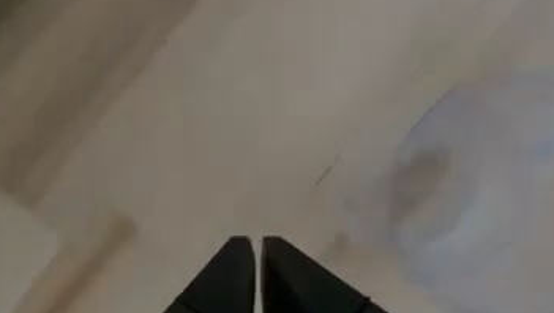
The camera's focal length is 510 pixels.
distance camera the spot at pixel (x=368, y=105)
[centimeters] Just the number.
24

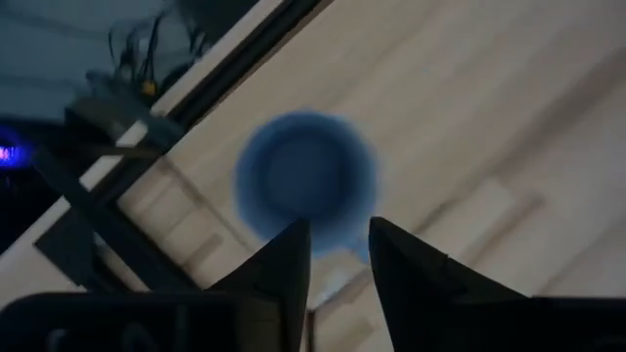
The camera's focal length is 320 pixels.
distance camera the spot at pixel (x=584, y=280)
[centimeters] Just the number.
34

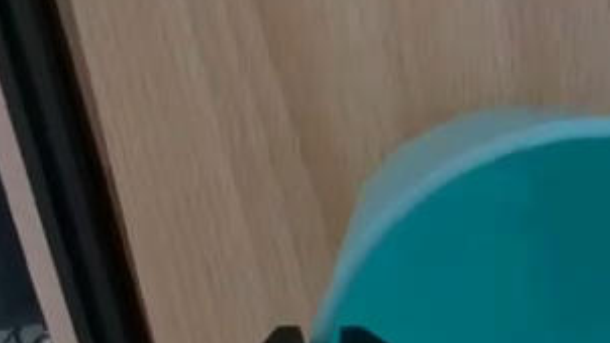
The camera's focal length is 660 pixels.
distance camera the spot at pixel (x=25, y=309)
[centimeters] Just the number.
63

